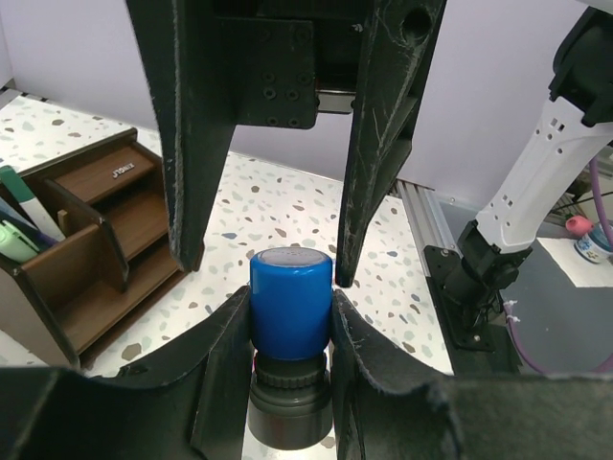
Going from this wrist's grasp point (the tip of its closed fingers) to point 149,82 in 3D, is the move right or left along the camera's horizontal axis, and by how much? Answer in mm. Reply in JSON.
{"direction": "left", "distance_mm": 43}

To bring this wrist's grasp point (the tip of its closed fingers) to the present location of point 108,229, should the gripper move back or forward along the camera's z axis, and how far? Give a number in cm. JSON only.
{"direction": "forward", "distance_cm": 18.3}

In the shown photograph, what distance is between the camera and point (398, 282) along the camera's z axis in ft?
1.965

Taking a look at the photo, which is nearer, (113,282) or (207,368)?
(207,368)

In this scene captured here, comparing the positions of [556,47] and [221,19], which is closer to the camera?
[221,19]

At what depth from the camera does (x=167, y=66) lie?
11.5 cm

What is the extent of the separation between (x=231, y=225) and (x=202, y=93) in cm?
44.4

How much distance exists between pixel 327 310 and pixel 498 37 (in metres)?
0.683

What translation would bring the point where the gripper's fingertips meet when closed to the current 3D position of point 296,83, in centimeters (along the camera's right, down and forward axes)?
(0.2, -8.6, 0.5)

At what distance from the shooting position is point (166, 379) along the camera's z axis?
0.061m

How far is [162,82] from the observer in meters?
0.116

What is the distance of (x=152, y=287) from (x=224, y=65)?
0.312 meters

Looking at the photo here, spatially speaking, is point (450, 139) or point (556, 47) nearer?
point (556, 47)

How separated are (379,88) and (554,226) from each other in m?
0.983

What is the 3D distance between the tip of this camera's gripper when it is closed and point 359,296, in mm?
413

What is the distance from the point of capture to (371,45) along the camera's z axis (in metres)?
0.110

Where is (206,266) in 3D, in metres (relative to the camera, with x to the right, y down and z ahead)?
(-0.141, 0.045, 0.494)

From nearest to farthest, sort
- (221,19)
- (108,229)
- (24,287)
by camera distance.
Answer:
(221,19) < (24,287) < (108,229)

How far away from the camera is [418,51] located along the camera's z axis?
109mm

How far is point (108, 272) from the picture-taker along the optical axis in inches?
14.42

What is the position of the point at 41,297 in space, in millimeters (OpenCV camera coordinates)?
(-213, 51, 291)

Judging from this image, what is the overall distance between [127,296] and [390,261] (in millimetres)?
405

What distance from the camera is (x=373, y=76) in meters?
0.111

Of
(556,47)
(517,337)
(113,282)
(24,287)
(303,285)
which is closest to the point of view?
(303,285)

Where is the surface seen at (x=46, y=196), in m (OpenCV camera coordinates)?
(-0.244, -0.033, 0.338)

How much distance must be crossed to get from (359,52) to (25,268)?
28.6 centimetres

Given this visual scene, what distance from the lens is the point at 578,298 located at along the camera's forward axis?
73.2 centimetres
